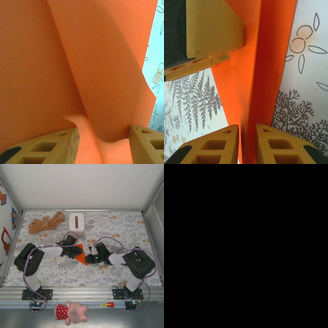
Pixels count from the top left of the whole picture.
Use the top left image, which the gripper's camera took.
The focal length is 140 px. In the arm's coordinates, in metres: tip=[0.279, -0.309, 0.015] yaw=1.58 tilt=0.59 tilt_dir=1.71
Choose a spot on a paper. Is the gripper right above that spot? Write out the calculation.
Paper: at (101, 68)
Where the gripper would land: (99, 128)
Gap right in the picture ≈ 0.003 m
Gap up in the picture ≈ 0.045 m
Picture right, in the arm's axes = (cos(yaw), sin(yaw)) = (cos(1.58), sin(1.58)) = (-0.009, 1.000)
Picture up, in the arm's axes = (-sin(yaw), cos(yaw)) = (-1.000, -0.009)
Move = gap right × picture right + gap up × picture up = 0.003 × (-0.009, 1.000) + 0.045 × (-1.000, -0.009) = (-0.045, 0.003) m
Goal = tip + move = (0.279, -0.309) + (-0.045, 0.003) = (0.234, -0.306) m
Distance to move = √((-0.045)² + 0.003²) = 0.045 m
Lined up (within 0.02 m)? 0.045 ≥ 0.02, so no
